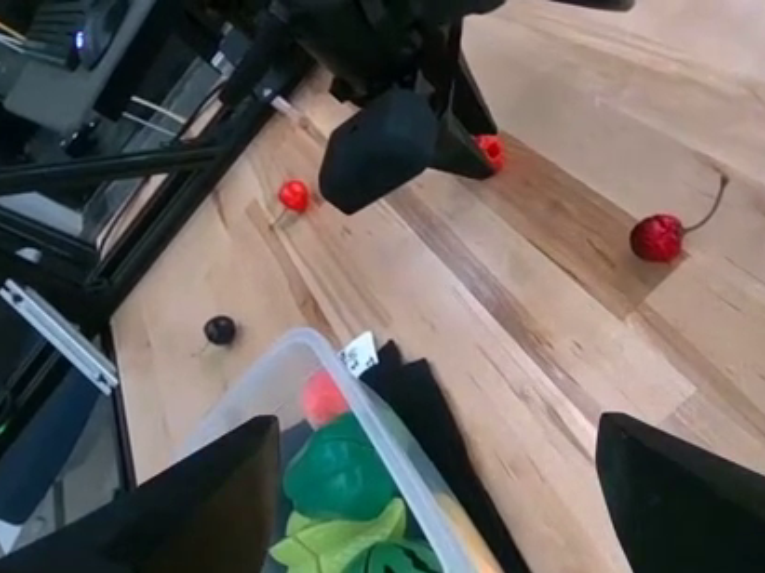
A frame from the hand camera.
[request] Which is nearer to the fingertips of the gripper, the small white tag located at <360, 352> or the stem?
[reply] stem
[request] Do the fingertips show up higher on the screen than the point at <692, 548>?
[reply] yes
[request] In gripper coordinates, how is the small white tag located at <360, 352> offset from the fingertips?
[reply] 0.031 m to the left, 0.090 m down and 0.263 m forward
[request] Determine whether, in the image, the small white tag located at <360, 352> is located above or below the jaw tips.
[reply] above
